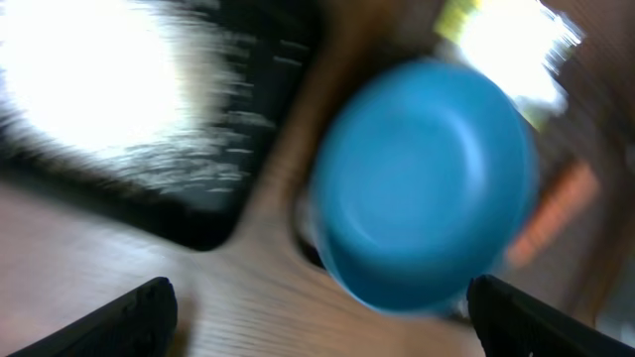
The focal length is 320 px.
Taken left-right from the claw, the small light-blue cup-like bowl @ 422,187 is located 9.8 cm to the right.
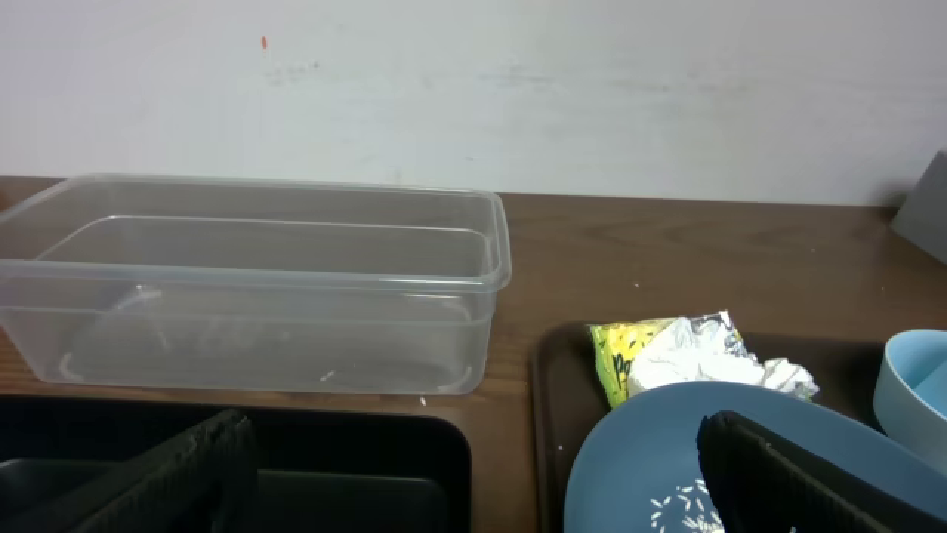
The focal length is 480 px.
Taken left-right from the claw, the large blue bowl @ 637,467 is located 8.7 cm to the right.
